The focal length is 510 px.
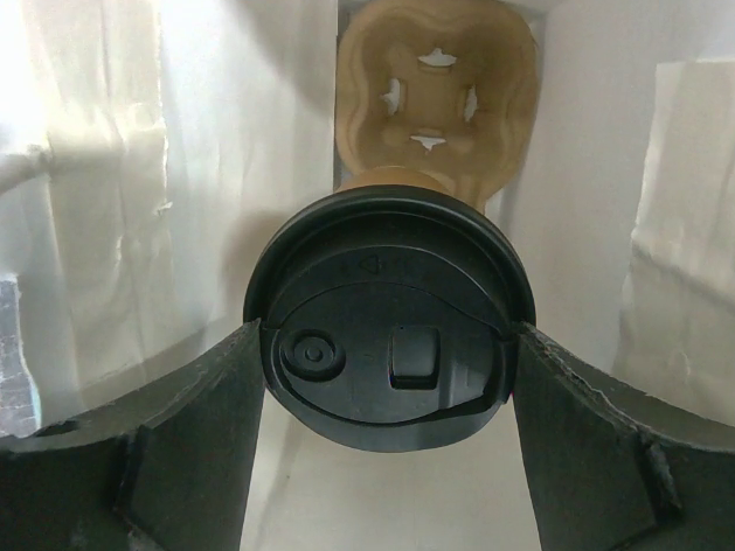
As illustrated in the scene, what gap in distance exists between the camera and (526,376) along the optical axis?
127 millimetres

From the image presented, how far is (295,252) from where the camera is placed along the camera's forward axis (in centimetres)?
14.2

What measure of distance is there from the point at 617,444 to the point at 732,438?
0.60 inches

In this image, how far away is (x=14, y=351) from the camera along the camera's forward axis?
0.237 m

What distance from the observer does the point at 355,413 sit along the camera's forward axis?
0.147 meters

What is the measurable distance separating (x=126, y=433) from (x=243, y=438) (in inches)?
2.07

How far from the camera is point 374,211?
0.451 ft

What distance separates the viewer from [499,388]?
13.8 centimetres

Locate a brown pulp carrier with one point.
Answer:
[437, 88]

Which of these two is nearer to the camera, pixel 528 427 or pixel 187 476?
pixel 187 476

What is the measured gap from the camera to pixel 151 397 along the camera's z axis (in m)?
0.092

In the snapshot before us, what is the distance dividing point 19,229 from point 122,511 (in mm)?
201

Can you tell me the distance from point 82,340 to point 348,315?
181 millimetres

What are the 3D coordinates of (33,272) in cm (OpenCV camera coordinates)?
(-14.9, -0.1, 23.3)

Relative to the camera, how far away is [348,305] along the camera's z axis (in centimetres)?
13.6

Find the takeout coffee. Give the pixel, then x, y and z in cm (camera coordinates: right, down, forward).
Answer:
(387, 315), at (0.6, 1.1, 13.6)

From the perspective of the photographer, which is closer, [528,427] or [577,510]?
[577,510]

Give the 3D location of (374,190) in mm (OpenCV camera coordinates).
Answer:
(2, -23, 138)

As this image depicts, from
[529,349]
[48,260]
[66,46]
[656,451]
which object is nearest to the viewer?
[656,451]
